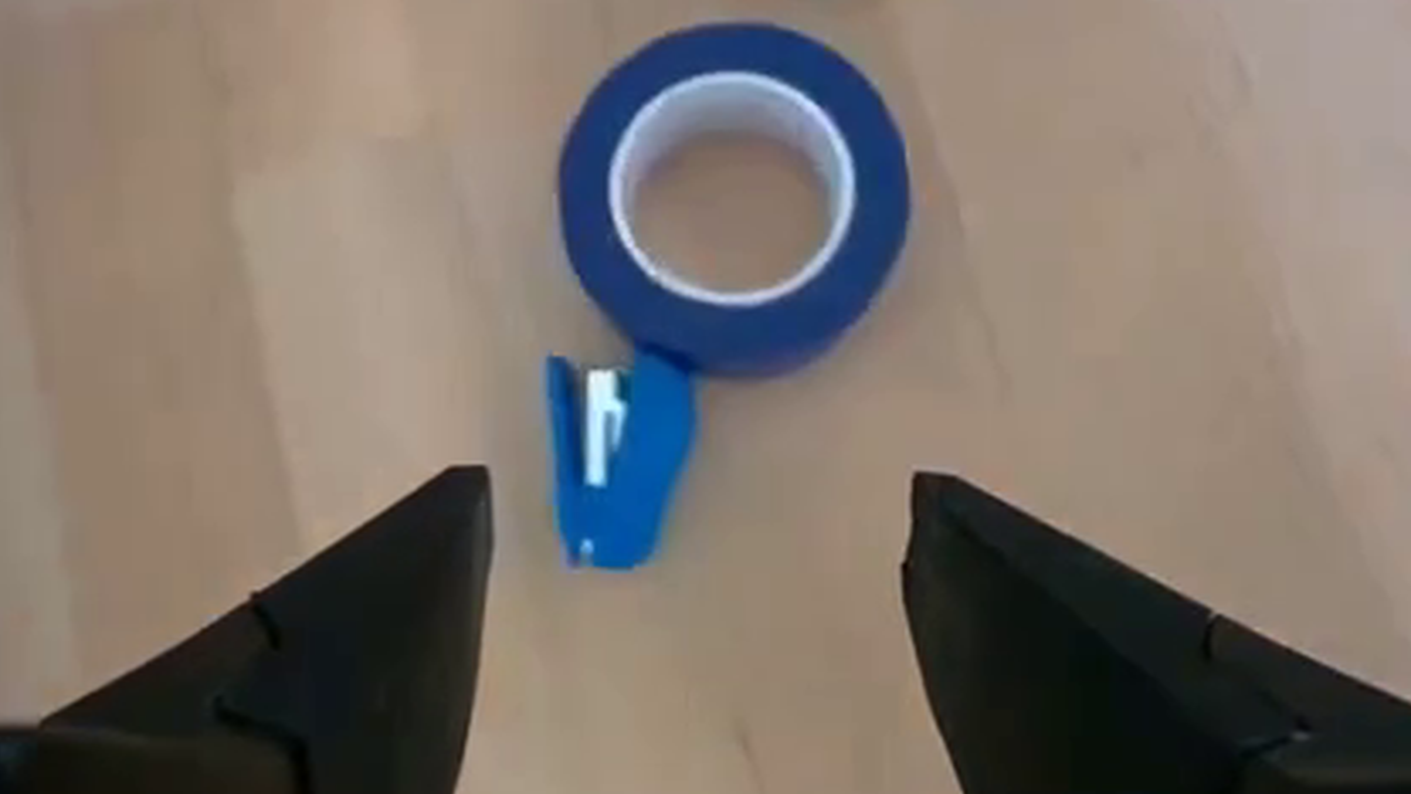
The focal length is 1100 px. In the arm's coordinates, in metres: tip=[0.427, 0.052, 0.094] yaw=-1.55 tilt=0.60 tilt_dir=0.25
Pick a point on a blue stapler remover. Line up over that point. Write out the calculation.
Blue stapler remover: at (622, 412)
Where the gripper would land: (730, 549)
Gap right in the image ≈ -0.017 m
Gap up in the image ≈ 0.024 m
Image right, in the arm's axes = (cos(yaw), sin(yaw)) = (cos(-1.55), sin(-1.55)) = (0.021, -1.000)
Image up, in the arm's axes = (-sin(yaw), cos(yaw)) = (1.000, 0.021)
Move = gap right × image right + gap up × image up = -0.017 × (0.021, -1.000) + 0.024 × (1.000, 0.021) = (0.024, 0.018) m
Target = tip + move = (0.427, 0.052) + (0.024, 0.018) = (0.451, 0.070) m
Distance to move = √(0.024² + 0.018²) = 0.030 m
Lined up already (within 0.02 m)? 0.030 ≥ 0.02, so no
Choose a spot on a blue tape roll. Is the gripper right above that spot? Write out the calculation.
Blue tape roll: at (720, 72)
Where the gripper would land: (730, 549)
Gap right in the image ≈ 0.003 m
Gap up in the image ≈ 0.082 m
Image right, in the arm's axes = (cos(yaw), sin(yaw)) = (cos(-1.55), sin(-1.55)) = (0.021, -1.000)
Image up, in the arm's axes = (-sin(yaw), cos(yaw)) = (1.000, 0.021)
Move = gap right × image right + gap up × image up = 0.003 × (0.021, -1.000) + 0.082 × (1.000, 0.021) = (0.082, -0.001) m
Target = tip + move = (0.427, 0.052) + (0.082, -0.001) = (0.509, 0.051) m
Distance to move = √(0.082² + (-0.001)²) = 0.082 m
Lined up (within 0.02 m)? 0.082 ≥ 0.02, so no
